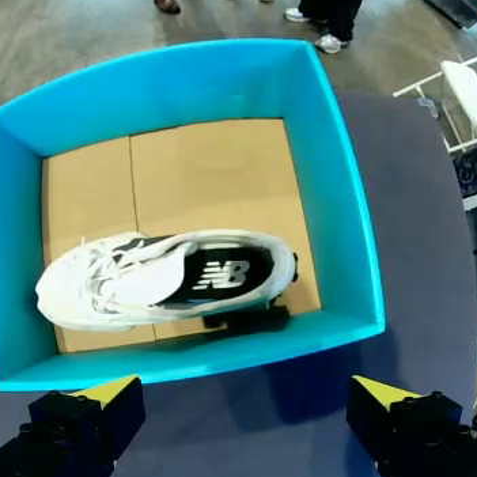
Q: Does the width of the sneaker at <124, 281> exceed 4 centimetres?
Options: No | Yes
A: Yes
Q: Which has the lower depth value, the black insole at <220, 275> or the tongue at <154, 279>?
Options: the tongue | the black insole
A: the tongue
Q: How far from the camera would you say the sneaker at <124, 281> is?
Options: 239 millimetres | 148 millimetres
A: 239 millimetres
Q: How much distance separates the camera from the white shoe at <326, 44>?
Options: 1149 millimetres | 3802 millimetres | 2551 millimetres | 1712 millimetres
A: 1149 millimetres
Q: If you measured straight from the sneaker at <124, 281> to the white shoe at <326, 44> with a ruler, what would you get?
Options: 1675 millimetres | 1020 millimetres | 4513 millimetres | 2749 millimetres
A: 1675 millimetres
